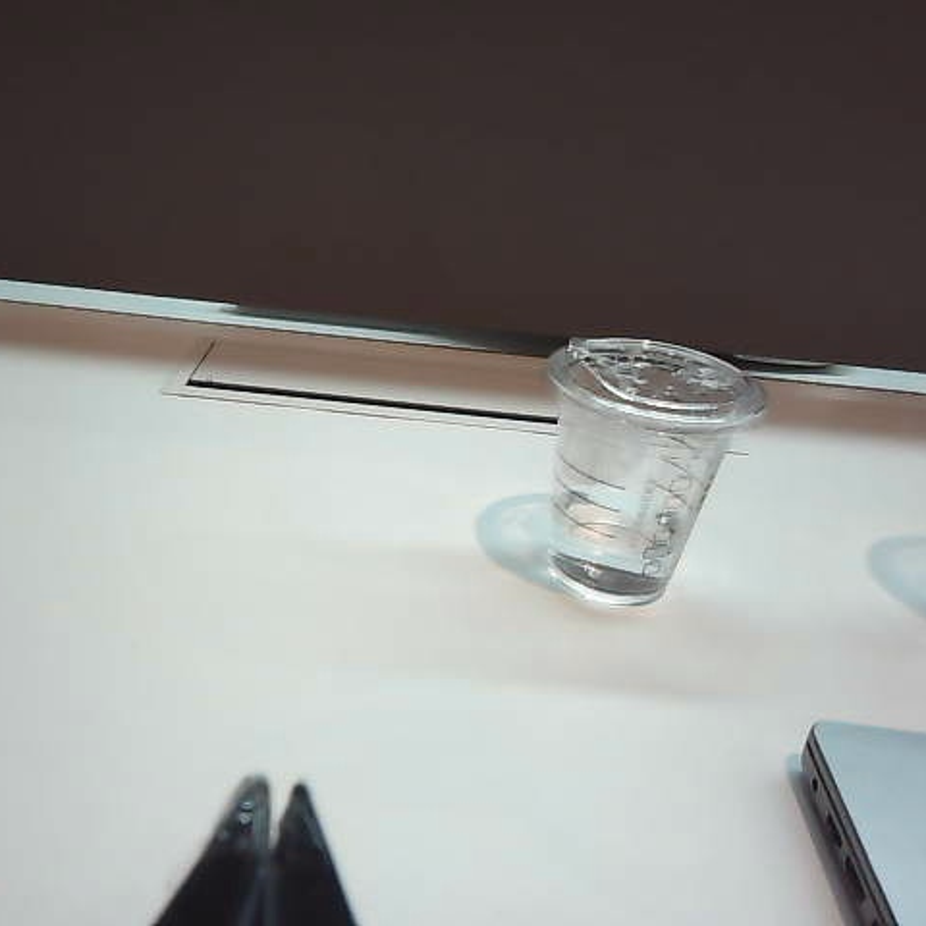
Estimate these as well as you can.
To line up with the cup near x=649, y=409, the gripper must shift right.
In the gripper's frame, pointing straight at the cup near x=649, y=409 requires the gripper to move down.
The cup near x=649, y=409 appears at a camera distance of 14.5 inches.
